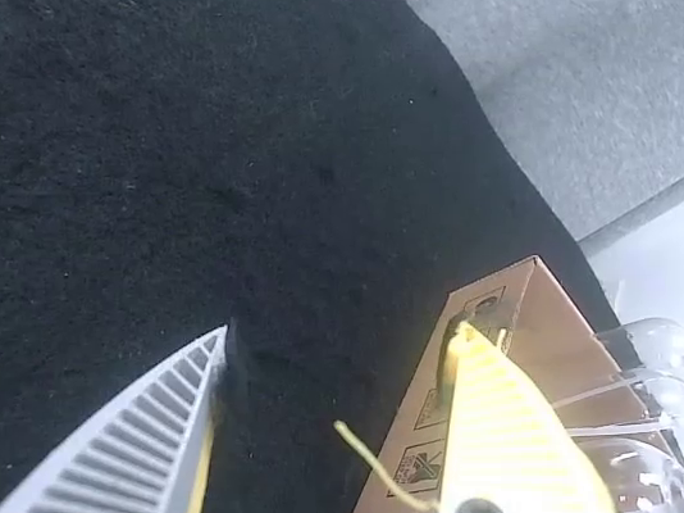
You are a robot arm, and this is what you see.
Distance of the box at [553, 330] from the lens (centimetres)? 28.5
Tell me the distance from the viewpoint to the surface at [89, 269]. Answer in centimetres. 16.8
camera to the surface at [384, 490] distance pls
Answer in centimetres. 20.8
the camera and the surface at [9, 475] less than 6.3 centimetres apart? No
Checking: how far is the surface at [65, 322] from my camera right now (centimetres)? 15.8
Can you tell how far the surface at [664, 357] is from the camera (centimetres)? 22.7
